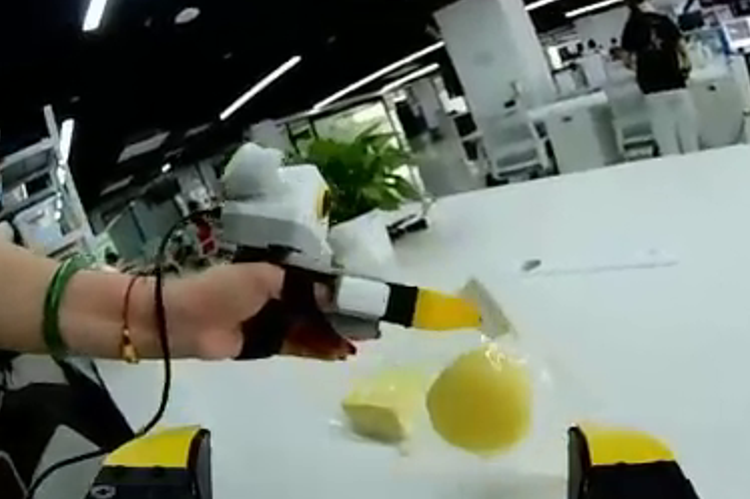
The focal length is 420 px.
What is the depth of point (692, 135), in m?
2.223
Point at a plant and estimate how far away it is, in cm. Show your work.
Location: (359, 169)
Endpoints: (347, 140), (366, 212)
Size in pixels = sqrt((366 - 347)**2 + (212 - 140)**2) = 74 px
Actual size ~ 17.1 cm
Distance = focal length * actual size / size in pixels = 420 * 17.1 / 74 = 97.1 cm
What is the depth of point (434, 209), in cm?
136.0
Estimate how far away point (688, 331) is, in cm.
36.0
